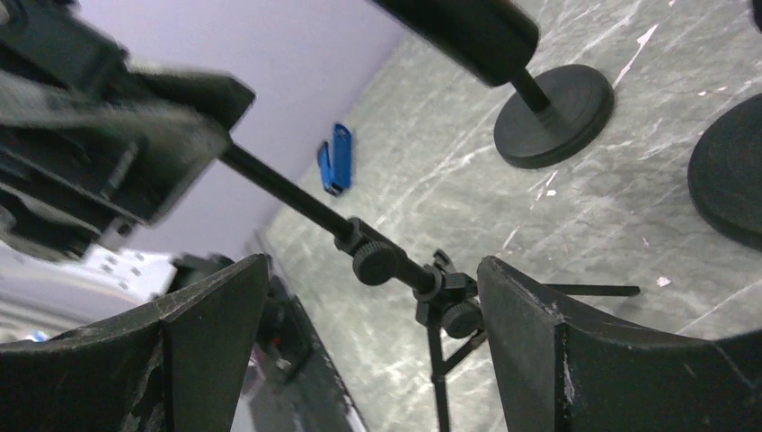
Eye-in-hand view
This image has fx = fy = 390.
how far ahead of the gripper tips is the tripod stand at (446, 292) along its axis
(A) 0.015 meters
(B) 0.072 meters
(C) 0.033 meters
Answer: C
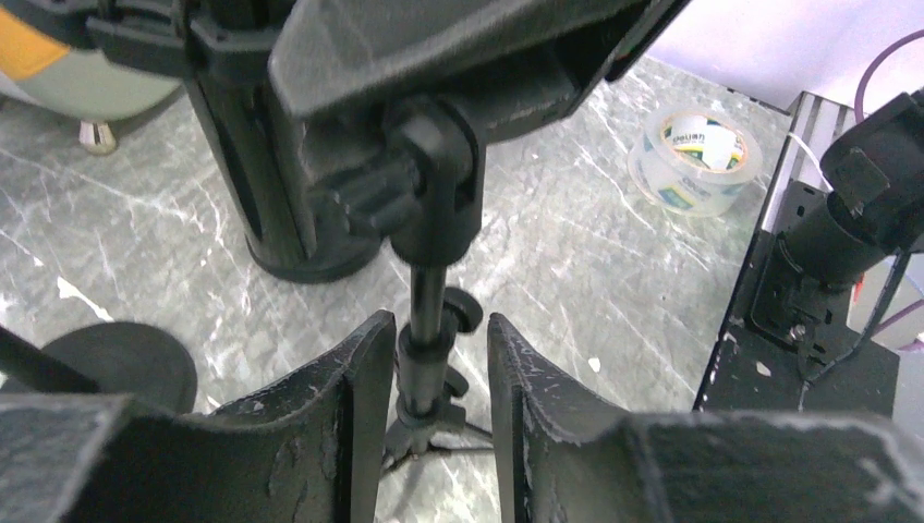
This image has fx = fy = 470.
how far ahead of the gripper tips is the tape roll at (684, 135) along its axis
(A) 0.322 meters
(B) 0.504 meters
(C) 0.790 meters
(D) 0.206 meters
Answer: A
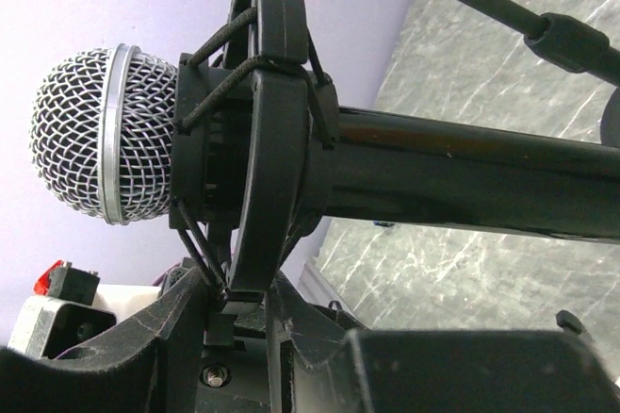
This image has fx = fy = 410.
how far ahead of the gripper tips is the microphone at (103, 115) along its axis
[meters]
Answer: 0.008 meters
